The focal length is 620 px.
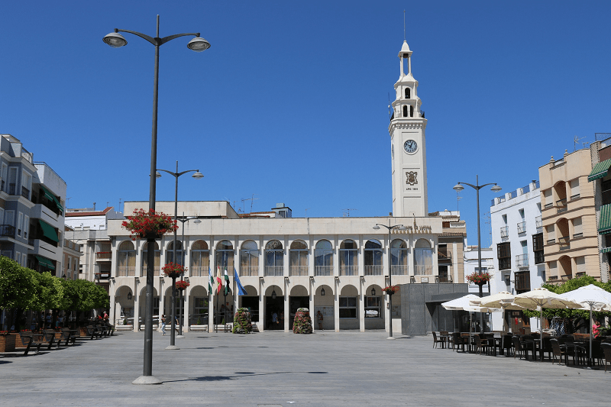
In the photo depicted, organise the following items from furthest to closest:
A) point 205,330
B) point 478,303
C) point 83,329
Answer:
1. point 205,330
2. point 83,329
3. point 478,303

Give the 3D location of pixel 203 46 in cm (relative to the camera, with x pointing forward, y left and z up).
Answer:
(1562, 255, 392)

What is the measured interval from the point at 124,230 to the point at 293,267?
15186mm

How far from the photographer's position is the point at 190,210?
5856 cm

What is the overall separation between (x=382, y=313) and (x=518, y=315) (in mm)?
13205

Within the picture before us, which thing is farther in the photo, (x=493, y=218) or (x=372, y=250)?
(x=493, y=218)

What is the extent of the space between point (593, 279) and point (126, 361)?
2473cm

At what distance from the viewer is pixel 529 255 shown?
58406 millimetres

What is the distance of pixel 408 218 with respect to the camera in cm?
5562

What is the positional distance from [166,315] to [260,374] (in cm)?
4140

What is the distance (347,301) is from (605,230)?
2274 cm

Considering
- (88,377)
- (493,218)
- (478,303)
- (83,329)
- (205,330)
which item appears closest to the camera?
(88,377)

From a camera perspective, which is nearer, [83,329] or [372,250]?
[83,329]

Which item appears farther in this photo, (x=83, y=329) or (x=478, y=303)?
(x=83, y=329)

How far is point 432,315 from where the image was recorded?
47.1m

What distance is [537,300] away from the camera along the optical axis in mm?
23906

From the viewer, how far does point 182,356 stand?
22.8m

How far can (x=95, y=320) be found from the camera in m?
50.0

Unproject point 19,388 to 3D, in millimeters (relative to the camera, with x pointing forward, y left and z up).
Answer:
(13320, 6101, -3942)

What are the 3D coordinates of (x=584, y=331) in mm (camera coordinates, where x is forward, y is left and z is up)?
(44125, -19724, -9012)

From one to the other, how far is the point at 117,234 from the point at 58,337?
93.5 ft

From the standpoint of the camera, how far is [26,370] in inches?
691

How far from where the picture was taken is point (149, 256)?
14414mm
